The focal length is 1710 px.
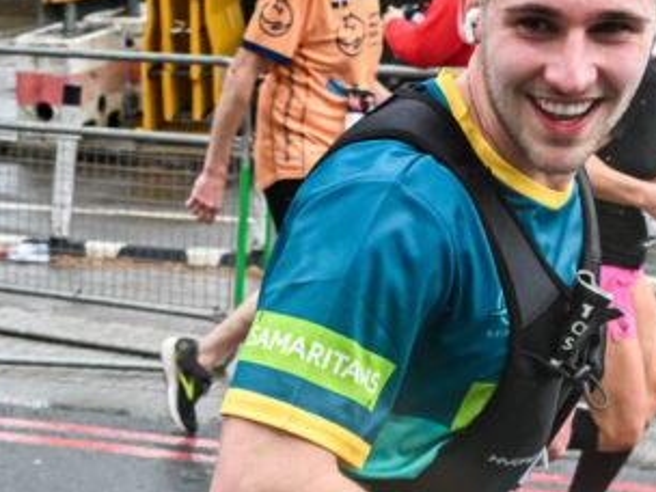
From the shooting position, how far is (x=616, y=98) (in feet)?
6.85

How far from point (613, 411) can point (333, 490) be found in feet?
10.4

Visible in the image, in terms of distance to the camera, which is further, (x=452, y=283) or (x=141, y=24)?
(x=141, y=24)

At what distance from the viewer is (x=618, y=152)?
477 centimetres

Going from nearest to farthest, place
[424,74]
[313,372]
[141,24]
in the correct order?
[313,372] < [424,74] < [141,24]

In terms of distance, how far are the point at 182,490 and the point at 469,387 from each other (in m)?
3.98

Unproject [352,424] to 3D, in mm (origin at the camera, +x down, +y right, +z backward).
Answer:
(203, 28, -1955)

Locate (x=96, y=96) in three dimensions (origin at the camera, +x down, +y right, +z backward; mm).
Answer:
(-1205, -1856, -13977)

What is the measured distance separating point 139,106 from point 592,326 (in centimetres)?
1293

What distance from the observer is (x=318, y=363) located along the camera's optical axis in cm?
193

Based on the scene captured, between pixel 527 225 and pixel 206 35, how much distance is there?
39.3ft

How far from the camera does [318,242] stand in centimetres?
198

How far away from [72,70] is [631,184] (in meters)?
10.1

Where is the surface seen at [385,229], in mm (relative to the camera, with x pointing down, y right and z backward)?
(-19, 66, -1979)

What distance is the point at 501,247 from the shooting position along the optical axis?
2.09 m

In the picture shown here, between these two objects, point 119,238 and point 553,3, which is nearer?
point 553,3

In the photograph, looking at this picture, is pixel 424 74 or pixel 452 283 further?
pixel 424 74

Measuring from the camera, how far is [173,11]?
14.1 meters

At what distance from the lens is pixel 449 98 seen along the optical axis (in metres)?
2.19

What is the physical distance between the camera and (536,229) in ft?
7.18

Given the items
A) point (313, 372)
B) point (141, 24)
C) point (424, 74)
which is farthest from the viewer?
point (141, 24)

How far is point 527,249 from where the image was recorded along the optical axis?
2.13 m

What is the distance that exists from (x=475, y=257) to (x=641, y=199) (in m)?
2.70
